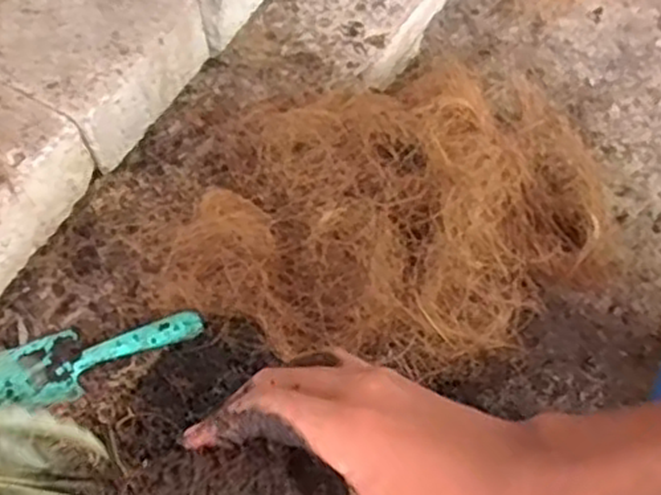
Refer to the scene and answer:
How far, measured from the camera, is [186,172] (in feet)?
2.829

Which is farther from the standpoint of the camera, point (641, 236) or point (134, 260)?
point (641, 236)

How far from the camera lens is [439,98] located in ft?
2.616

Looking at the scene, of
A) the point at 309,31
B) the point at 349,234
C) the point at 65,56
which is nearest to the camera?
the point at 349,234

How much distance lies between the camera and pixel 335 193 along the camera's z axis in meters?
0.770

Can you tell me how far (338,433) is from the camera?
32.4 centimetres

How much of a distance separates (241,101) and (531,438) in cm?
63.6

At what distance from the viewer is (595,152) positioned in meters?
0.934

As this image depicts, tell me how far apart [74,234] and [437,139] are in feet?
1.289

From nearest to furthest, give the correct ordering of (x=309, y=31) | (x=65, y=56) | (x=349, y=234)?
(x=349, y=234) < (x=65, y=56) < (x=309, y=31)

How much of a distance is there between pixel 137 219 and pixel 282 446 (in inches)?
21.56

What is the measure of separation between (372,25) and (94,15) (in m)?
0.325

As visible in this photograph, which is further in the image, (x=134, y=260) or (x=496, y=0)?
(x=496, y=0)

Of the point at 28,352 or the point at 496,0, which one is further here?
the point at 496,0

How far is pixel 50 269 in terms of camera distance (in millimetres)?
811

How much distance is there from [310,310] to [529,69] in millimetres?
454

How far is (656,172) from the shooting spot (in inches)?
36.43

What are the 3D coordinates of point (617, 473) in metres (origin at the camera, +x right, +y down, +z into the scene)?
(0.119, 0.094, 0.330)

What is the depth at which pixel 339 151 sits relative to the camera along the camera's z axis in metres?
0.776

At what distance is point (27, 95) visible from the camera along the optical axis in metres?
0.794

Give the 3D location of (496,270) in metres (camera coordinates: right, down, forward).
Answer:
(0.158, 0.022, 0.755)

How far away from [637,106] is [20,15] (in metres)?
0.728

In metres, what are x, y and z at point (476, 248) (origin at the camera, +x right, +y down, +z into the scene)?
(0.139, 0.001, 0.754)
